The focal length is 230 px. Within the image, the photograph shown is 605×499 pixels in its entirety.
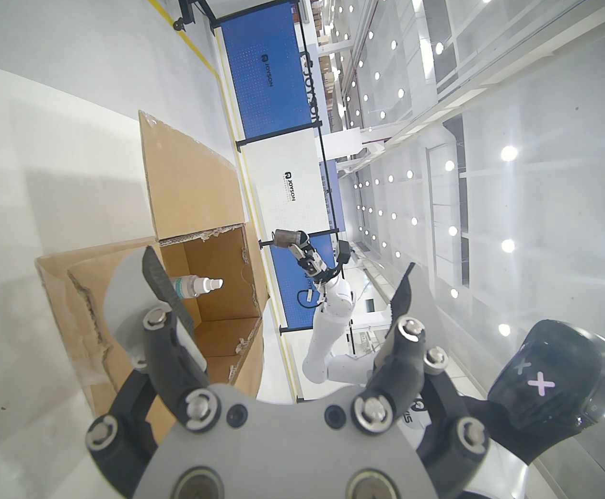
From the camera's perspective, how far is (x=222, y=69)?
2.809m

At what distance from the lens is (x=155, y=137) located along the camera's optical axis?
0.684ft

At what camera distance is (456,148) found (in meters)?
4.676

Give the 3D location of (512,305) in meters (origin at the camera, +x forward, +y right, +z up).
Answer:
(4.006, 3.700, -0.974)

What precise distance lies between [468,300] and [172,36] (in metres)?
6.279

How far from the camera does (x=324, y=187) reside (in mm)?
3030

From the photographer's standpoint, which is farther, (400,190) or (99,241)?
(400,190)

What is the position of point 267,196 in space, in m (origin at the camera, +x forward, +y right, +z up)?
(3.070, -0.474, 0.713)

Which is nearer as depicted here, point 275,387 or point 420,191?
point 275,387

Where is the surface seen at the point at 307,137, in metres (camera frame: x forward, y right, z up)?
(2.877, 0.062, 1.401)

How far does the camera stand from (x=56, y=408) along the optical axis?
0.203m

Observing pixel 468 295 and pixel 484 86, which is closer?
pixel 484 86

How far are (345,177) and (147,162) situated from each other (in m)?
7.995

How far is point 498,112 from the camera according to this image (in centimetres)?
376.2

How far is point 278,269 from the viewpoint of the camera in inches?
127.19

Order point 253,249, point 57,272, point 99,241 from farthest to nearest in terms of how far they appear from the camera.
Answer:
point 253,249 > point 99,241 > point 57,272

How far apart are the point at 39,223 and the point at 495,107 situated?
554.8 cm

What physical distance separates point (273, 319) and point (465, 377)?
4542 millimetres

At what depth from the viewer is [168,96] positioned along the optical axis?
162.4 centimetres

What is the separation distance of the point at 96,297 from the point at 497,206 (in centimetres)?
532.7

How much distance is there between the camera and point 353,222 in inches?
306.85

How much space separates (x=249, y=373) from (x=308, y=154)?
2.896 meters

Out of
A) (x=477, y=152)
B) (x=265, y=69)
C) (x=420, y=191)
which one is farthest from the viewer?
(x=420, y=191)
